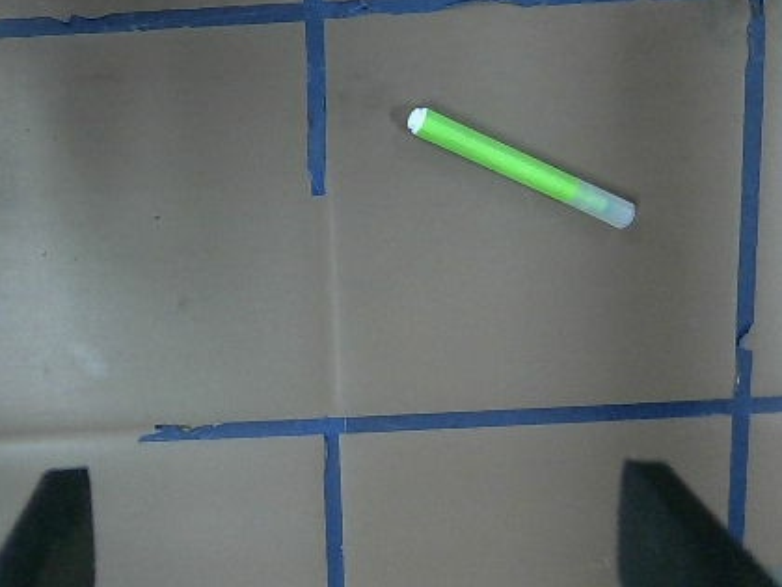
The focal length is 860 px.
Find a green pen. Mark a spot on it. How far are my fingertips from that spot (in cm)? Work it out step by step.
Where the fingertips would meet: at (351, 490), depth ≈ 16.0 cm
Green pen: at (429, 125), depth ≈ 46.3 cm
Forward = object depth − fingertip depth = 46.3 − 16.0 = 30.3 cm
Right of the fingertips ≈ 6.2 cm
Down from the fingertips ≈ -8.2 cm
Total distance = √(forward² + right² + down²) = √(30.3² + 6.2² + (-8.2)²) = 32.0 cm
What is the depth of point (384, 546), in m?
0.52
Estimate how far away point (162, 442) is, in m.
0.51
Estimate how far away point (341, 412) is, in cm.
50.3
